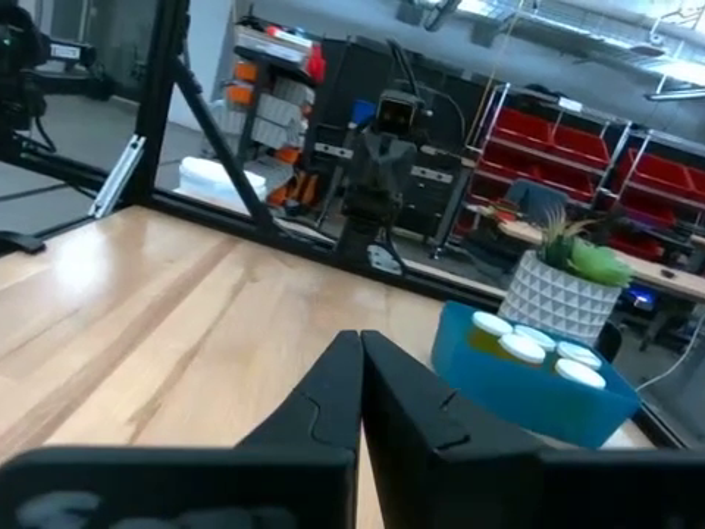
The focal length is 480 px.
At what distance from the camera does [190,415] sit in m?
0.338

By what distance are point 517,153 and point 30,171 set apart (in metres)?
3.739

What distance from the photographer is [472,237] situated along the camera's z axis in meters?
3.439

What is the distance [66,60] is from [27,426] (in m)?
0.723

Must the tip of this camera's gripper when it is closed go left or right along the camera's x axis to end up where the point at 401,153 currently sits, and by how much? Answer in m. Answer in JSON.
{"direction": "right", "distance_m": 0.056}

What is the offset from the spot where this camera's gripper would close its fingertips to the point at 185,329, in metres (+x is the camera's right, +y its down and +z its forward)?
(-0.161, 0.044, 0.333)

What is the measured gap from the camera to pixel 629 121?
441.2 centimetres

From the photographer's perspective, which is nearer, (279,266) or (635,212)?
(279,266)

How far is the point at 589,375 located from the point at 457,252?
10.856 feet

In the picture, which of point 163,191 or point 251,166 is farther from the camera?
point 251,166

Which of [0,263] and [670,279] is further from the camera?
[670,279]

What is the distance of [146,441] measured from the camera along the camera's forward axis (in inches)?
11.82

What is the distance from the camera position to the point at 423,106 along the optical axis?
1.982ft

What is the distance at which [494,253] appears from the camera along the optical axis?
330.9 centimetres

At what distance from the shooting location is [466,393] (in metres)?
0.467

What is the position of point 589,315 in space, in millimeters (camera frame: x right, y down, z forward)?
(303, 65, 637)

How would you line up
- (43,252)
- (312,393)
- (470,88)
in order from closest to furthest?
(312,393)
(43,252)
(470,88)

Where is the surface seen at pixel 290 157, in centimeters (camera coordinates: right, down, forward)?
(-39.0, -65.4, 290.7)

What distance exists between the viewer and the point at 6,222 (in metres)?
0.522

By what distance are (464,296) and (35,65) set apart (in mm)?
762

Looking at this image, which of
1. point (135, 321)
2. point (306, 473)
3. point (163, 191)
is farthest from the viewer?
point (163, 191)

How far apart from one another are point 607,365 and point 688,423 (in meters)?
2.959

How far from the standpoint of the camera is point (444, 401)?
0.236ft

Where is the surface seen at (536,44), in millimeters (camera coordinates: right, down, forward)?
(1700, -2043, 4571)

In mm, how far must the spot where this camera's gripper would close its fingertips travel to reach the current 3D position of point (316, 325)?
444

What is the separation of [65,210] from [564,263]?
67.4 centimetres

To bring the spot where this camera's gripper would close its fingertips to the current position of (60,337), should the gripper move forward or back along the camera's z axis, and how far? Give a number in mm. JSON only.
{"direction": "forward", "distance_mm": 259}
